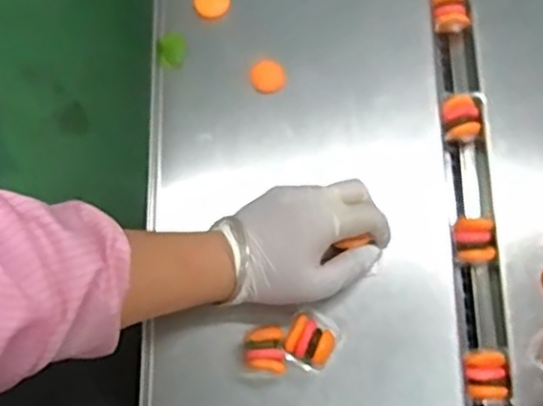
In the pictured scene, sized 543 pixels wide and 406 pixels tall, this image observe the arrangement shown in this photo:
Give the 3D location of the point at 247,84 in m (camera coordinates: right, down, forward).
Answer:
(-0.020, -0.098, 0.579)

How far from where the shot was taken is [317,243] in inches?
19.02

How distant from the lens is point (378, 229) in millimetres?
499

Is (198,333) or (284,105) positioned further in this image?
(284,105)

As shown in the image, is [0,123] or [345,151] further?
[0,123]

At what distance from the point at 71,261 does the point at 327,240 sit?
18.6cm

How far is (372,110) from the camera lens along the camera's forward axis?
56.4 cm

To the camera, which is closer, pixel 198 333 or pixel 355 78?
pixel 198 333

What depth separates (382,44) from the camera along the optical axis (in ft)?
1.915

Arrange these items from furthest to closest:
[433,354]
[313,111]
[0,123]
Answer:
[0,123] > [313,111] > [433,354]

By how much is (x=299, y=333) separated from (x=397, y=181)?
14.5 centimetres

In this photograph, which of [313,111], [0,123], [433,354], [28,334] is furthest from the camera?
[0,123]

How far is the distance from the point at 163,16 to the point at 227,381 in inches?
12.09

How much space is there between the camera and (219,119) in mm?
572

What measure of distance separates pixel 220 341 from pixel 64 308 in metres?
0.174

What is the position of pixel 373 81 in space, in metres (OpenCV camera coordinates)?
(0.081, -0.098, 0.571)

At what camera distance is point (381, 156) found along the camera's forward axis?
55.4 centimetres

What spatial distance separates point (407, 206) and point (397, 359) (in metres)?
0.116

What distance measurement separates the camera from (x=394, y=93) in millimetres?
567

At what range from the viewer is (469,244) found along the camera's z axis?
54.7 cm

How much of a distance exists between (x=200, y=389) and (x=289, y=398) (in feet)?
0.216

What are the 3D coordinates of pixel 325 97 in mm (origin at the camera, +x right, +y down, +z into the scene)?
(43, -86, 572)

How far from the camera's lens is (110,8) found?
1426 mm
